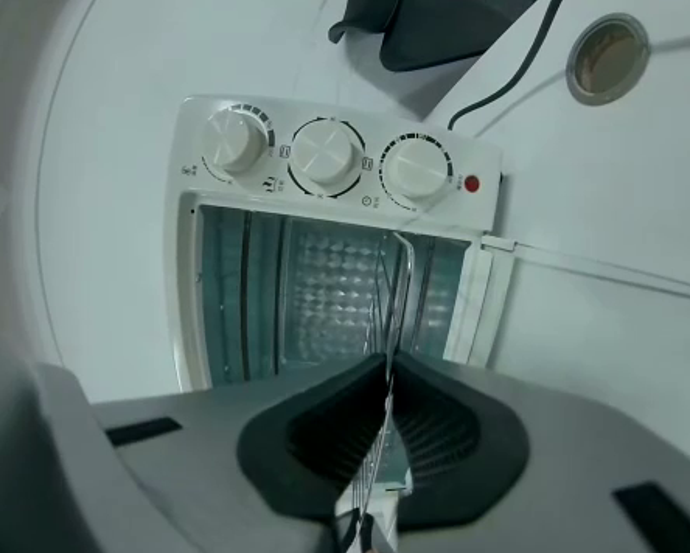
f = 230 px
Please report the distance between the lens and the spot at pixel (235, 267). Answer in m. Use a full sentence. Answer: Looking through the camera, the spot at pixel (235, 267) is about 0.231 m away.
Estimate the camera's range to the spot at pixel (479, 295). Answer in m. Use a full sentence. Answer: The camera sees the spot at pixel (479, 295) at a depth of 0.162 m.
depth of the spot at pixel (429, 118)
Answer in m. Use a full sentence. Answer: The spot at pixel (429, 118) is at a depth of 0.388 m.
What distance separates the spot at pixel (236, 238) from the camera, in m? Use a full sentence. Answer: Along the camera's viewing axis, the spot at pixel (236, 238) is 0.222 m out.
